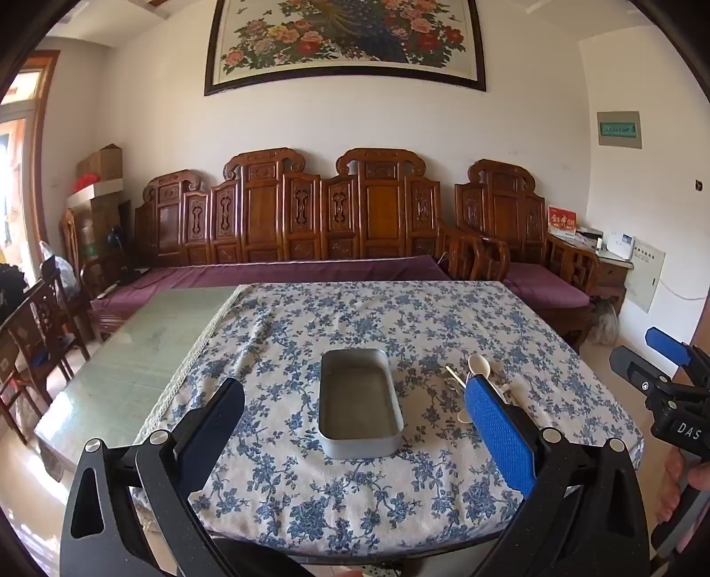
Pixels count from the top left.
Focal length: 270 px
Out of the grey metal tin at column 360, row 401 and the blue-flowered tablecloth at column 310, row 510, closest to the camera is the blue-flowered tablecloth.
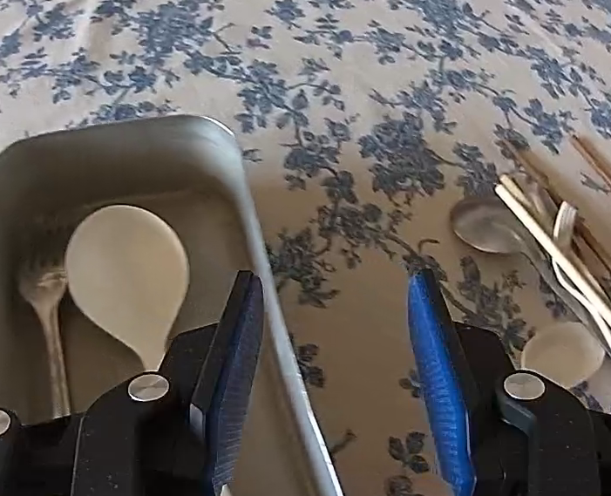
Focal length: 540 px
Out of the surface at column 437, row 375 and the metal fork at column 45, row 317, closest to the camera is the surface at column 437, row 375.
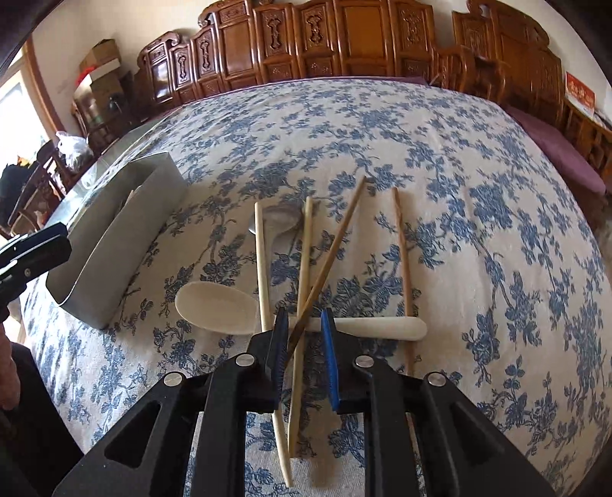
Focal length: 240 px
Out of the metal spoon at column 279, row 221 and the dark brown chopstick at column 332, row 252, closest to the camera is the dark brown chopstick.
